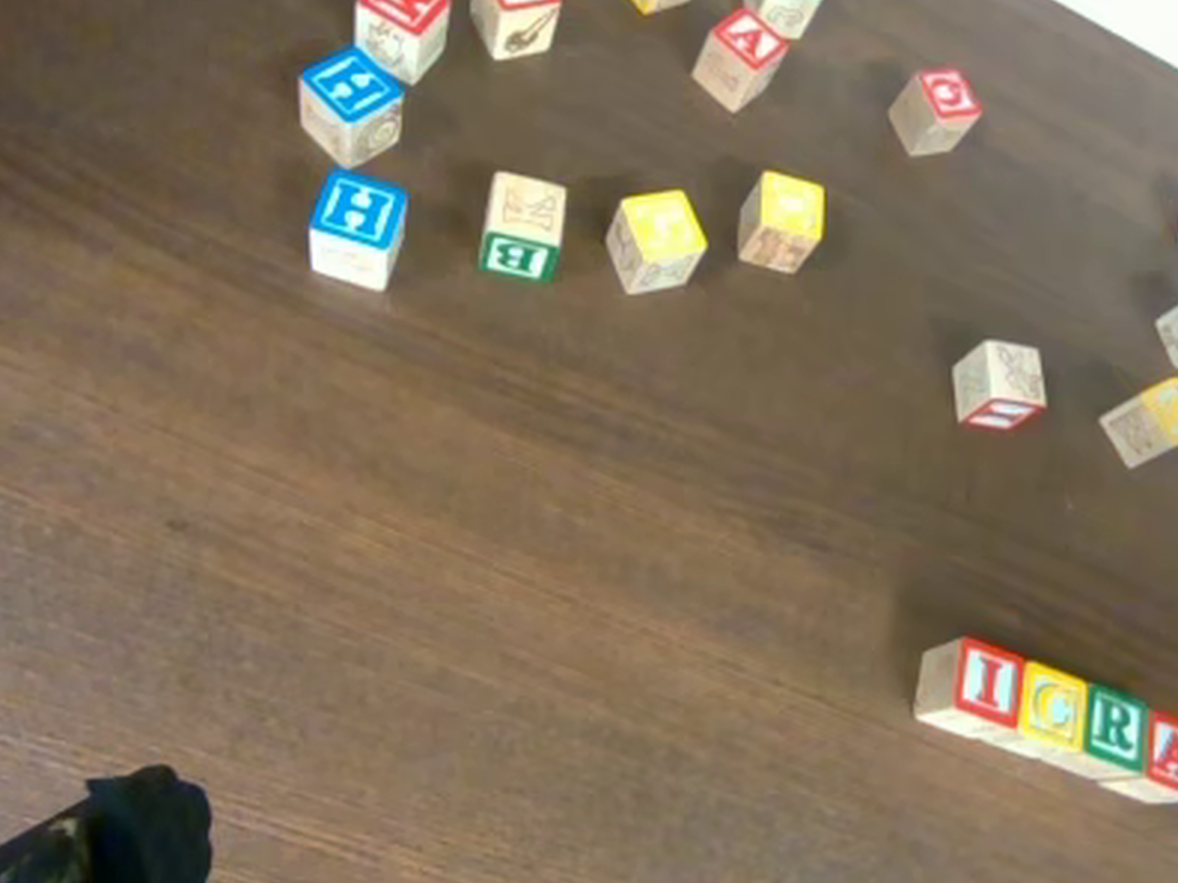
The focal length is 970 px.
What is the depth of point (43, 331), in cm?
34.6
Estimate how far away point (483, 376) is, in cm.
39.5
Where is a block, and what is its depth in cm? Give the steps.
Position in the image: (655, 239)
Edge pixels: (607, 252), (700, 231)
Size in the image = √((700 − 607)² + (252 − 231)²) = 95 px
Real size ≈ 4.2 cm
Depth = focal length × real size / size in the image = 970 × 4.2 / 95 = 42.9 cm
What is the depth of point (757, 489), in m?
0.42
